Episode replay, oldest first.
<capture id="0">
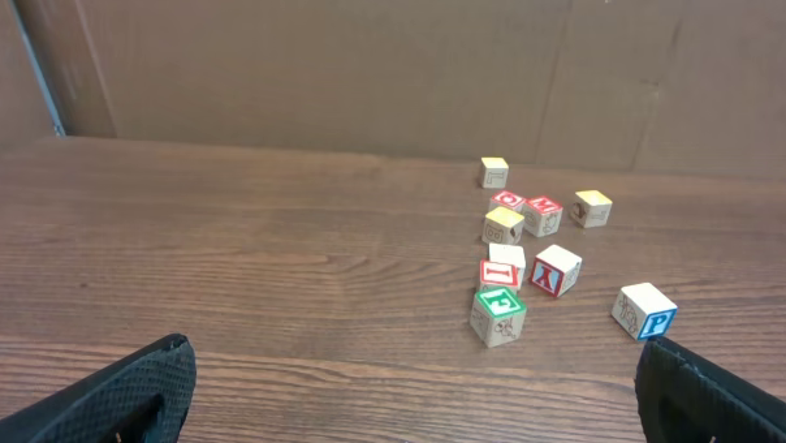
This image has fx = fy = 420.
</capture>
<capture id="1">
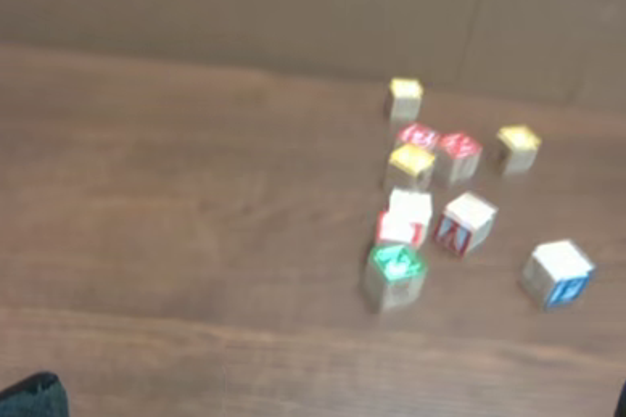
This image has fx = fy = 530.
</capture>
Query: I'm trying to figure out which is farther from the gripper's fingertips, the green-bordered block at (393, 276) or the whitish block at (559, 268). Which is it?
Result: The whitish block.
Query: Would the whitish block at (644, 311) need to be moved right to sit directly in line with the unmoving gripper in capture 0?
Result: Nope.
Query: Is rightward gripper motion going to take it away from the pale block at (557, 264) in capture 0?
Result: Nope.
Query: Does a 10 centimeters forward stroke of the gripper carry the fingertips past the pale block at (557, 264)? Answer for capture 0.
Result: Nope.
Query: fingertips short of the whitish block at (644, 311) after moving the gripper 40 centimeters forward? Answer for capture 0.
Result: Nope.
